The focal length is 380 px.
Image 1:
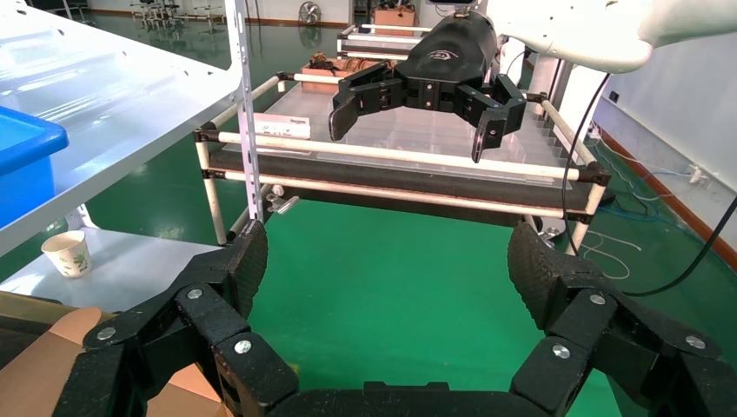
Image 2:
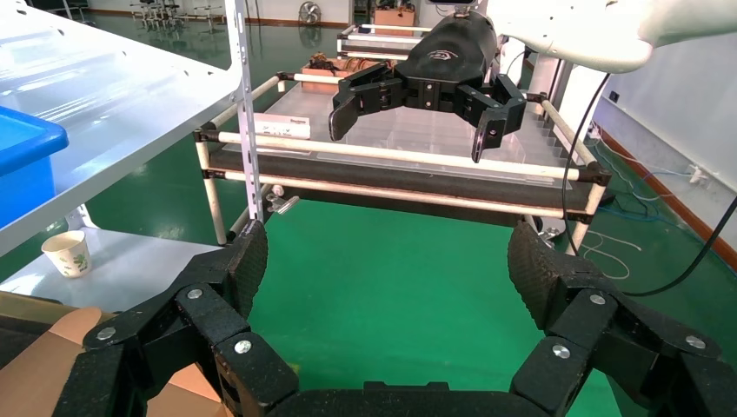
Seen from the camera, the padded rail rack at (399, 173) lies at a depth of 101 cm.
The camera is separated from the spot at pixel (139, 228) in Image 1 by 211 cm.
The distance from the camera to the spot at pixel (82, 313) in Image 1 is 45 cm.
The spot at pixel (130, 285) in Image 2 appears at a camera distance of 79 cm.
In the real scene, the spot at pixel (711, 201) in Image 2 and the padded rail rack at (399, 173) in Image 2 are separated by 212 cm, point to point.
